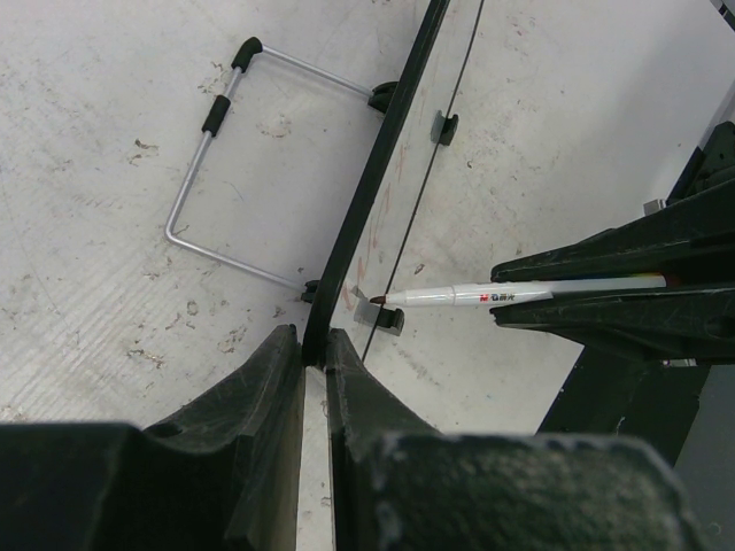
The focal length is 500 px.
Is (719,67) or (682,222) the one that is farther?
(719,67)

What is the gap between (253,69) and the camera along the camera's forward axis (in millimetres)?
348

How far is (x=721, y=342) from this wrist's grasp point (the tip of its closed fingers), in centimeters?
15.8

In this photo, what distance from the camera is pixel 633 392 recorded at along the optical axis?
441 mm

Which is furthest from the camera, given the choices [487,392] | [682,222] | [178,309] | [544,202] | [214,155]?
[544,202]

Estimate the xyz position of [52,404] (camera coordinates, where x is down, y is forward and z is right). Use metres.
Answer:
(0.073, 0.263, -0.177)

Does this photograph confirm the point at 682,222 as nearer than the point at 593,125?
Yes

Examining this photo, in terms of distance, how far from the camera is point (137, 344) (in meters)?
0.287

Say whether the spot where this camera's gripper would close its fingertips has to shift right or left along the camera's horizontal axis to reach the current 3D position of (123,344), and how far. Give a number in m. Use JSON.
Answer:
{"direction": "left", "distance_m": 0.128}

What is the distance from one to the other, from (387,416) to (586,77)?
1.634 ft

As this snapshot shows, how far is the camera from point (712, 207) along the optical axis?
19.2 centimetres

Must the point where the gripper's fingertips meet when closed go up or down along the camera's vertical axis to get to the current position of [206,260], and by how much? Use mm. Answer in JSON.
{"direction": "up", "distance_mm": 29}

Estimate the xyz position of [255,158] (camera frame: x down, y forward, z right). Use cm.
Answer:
(-8.0, 33.7, -7.7)

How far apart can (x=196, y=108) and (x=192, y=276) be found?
0.115 meters

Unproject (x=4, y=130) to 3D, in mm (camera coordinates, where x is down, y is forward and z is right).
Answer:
(-86, 277, -216)

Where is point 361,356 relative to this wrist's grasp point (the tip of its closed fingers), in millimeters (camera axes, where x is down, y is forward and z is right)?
(37, 193, 12)

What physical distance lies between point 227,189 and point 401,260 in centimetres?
13.4

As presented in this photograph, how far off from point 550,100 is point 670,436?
1.036 feet

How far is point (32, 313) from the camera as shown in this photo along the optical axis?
26.7 centimetres

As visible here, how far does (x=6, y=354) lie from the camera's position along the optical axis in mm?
258

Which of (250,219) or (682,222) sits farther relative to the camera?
(250,219)

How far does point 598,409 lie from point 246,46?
0.396 metres

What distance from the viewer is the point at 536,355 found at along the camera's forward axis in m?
0.408

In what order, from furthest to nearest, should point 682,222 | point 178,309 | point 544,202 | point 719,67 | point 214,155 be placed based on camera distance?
point 719,67 > point 544,202 > point 214,155 > point 178,309 > point 682,222

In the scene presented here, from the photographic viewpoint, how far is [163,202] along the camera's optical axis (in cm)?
30.8

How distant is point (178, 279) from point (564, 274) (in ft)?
0.720

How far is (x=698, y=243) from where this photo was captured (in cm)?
19.5
